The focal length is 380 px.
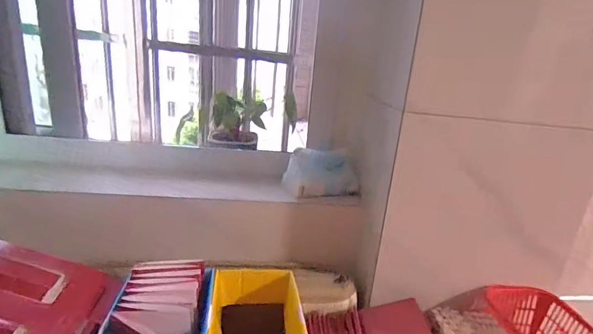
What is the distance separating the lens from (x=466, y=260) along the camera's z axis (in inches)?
27.78

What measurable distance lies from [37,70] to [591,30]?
95.2cm

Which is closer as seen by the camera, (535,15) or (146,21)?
(535,15)

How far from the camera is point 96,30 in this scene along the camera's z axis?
3.140 ft

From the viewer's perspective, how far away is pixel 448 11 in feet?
2.041

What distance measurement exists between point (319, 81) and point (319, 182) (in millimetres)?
208

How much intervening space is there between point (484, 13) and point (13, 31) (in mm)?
810

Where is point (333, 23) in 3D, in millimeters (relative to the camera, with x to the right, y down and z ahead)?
(74, -269, 743)

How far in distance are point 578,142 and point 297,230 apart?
0.504m

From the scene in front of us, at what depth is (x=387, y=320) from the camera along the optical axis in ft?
1.867

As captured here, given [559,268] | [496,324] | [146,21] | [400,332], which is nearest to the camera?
[400,332]

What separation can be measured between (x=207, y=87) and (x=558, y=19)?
797 millimetres

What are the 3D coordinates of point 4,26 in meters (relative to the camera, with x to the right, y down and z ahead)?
(-0.495, -0.238, 0.726)

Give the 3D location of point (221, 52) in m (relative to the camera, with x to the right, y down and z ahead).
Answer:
(-0.189, -0.297, 1.054)

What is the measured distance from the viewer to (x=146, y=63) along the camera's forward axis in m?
1.036

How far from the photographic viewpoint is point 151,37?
1.003 meters

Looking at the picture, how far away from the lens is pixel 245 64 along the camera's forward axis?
1084 millimetres

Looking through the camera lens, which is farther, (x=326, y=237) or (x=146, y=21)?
(x=146, y=21)

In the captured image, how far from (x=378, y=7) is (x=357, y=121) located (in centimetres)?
20.1

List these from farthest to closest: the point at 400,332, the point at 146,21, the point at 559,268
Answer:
the point at 146,21
the point at 559,268
the point at 400,332

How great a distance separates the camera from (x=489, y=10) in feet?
2.005

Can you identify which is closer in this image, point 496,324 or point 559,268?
point 496,324

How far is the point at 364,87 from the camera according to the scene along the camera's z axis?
0.726 meters
